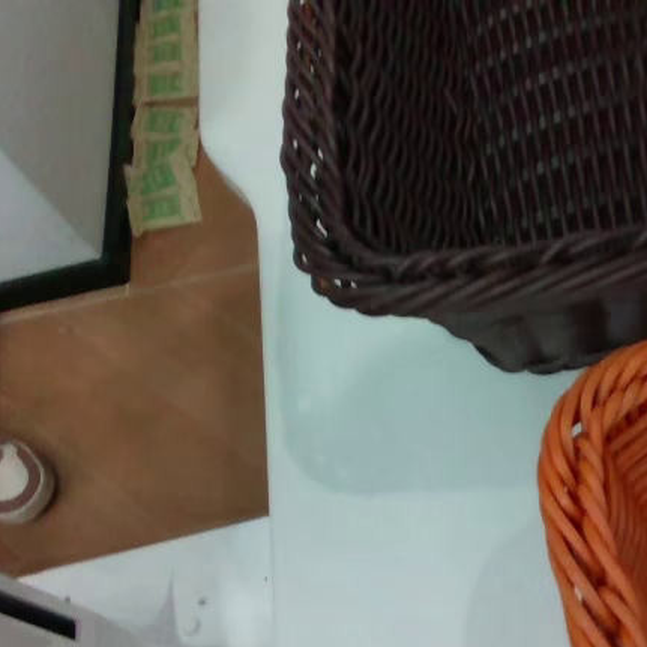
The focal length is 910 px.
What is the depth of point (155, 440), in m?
1.241
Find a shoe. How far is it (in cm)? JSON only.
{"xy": [0, 478], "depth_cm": 119.7}
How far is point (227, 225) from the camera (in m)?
1.363
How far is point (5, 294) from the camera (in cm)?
139.3
